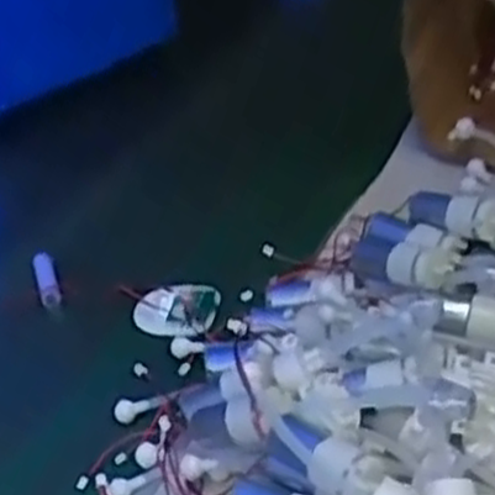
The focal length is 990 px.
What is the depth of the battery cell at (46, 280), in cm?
72.7
